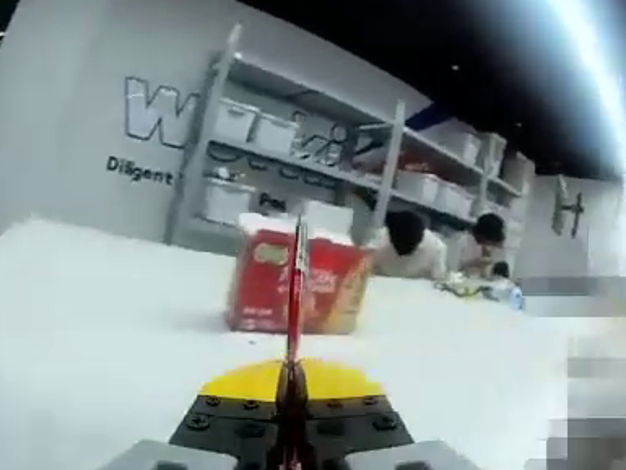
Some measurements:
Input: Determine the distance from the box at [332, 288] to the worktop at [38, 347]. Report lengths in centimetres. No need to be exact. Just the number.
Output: 45
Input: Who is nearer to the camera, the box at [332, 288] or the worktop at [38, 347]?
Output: worktop
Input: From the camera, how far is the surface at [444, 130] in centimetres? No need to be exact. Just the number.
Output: 385
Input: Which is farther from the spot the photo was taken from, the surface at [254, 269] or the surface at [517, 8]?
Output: surface at [517, 8]
